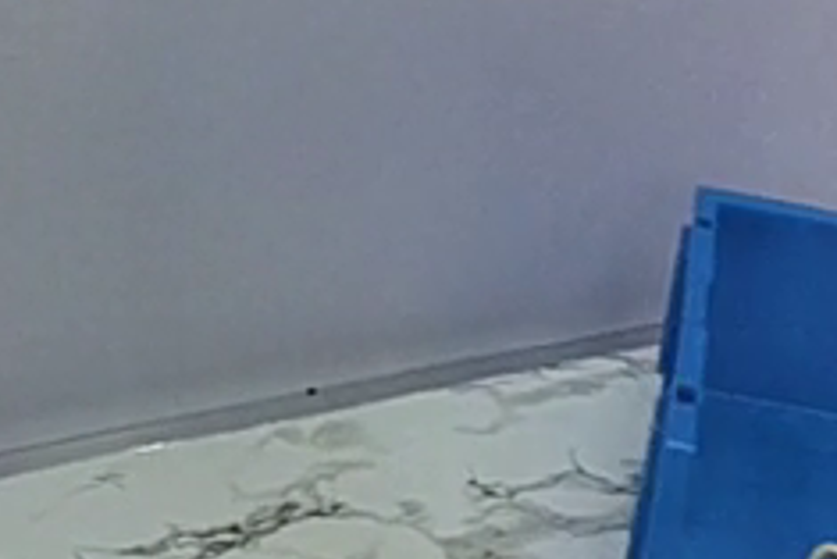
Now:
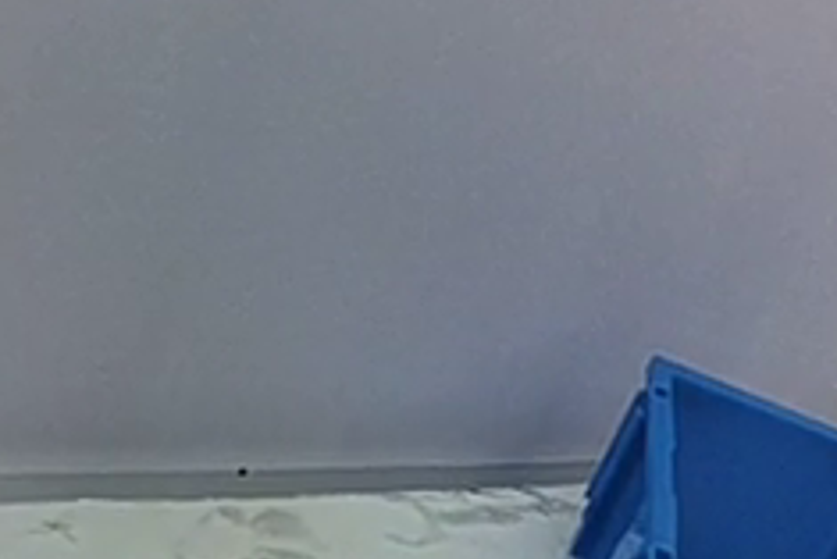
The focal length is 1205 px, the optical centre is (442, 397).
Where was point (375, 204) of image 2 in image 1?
[356, 93]
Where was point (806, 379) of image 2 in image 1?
out of view
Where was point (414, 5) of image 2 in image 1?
out of view
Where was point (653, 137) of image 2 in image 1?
out of view
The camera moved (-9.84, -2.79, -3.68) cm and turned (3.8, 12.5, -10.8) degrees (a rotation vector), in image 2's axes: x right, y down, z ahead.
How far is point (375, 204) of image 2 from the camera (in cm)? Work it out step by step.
Same point in image 1: (356, 93)
Lens distortion: small
With the camera's turn undone = (356, 93) rotated by (-3.8, -12.5, 10.8) degrees = (142, 132)
Disparity in x = 142 - 375 = -233 px
Pixels from centre = 142 - 442 = -300 px
Depth = (focal length * move right - pixels from centre * move ahead) / disparity = (1205 * (-9.84) - (-300) * (-3.68)) / (-233) = (-11857.2 - 1104) / (-233) = -12961.2 / (-233) = 55.6 cm
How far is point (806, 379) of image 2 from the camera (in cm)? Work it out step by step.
Same point in image 1: out of view, so can't triangulate
Depth by eye ~ 81.7 cm
